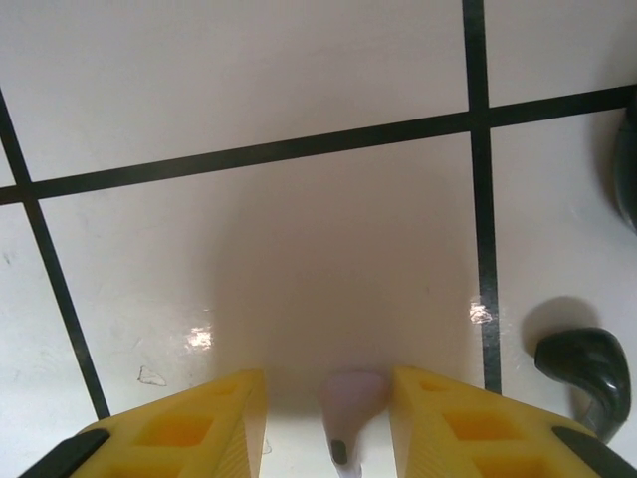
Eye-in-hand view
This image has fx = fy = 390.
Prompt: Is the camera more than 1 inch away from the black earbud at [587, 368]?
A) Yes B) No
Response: A)

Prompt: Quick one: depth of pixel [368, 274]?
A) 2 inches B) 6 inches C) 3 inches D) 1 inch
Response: C)

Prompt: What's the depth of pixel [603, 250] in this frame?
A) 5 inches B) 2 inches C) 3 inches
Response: C)

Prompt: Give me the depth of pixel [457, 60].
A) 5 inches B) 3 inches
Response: B)

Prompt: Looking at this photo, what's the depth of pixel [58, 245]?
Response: 4 inches

